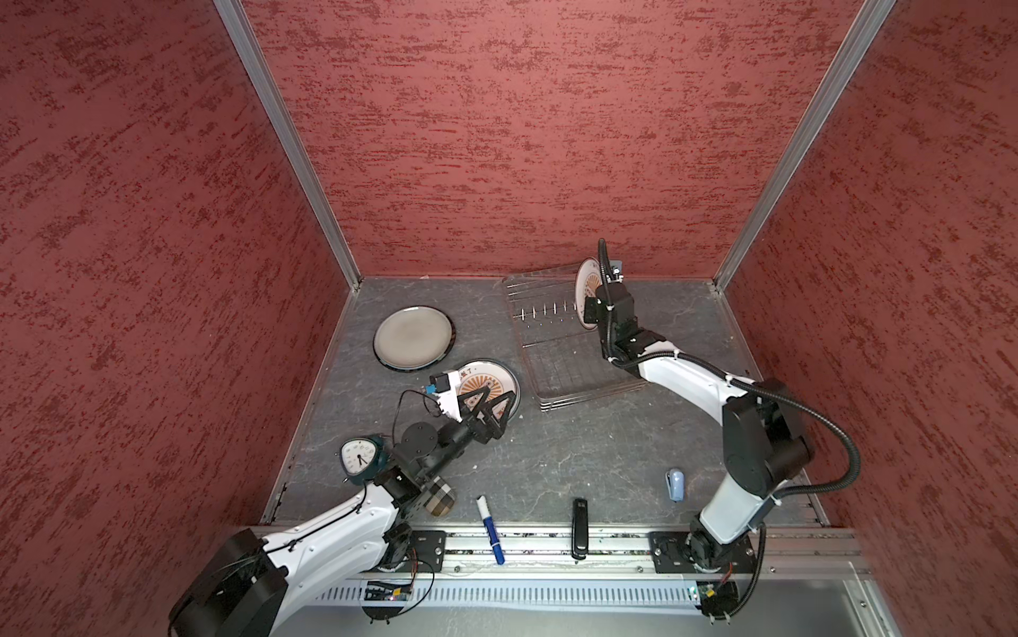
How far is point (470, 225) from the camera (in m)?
1.119
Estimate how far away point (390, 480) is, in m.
0.630
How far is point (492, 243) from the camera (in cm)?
116.9
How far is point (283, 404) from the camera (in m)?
0.913
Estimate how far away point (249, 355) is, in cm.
79.6
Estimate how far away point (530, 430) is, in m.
0.921
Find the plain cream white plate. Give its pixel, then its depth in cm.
(411, 338), 105.7 cm
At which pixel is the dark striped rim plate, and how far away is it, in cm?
(410, 338), 105.5 cm
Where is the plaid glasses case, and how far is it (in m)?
(441, 497), 0.786 m
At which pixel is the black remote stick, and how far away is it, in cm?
(579, 508), 78.3 cm
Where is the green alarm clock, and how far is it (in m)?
(363, 458), 0.832 m
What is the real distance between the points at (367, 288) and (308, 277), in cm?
21.3
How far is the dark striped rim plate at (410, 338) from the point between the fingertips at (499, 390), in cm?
39.7
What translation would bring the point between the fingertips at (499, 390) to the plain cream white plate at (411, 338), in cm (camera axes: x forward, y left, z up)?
28.9, 25.8, 8.8
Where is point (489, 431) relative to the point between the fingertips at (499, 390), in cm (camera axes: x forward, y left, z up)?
-7.2, 1.4, -5.9
